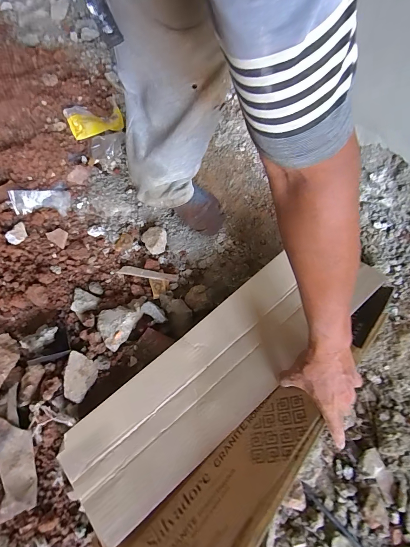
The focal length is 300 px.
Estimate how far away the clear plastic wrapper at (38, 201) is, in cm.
73.0
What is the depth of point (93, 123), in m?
0.804
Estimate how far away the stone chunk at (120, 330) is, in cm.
59.7
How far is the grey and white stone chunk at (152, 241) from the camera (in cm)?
70.3
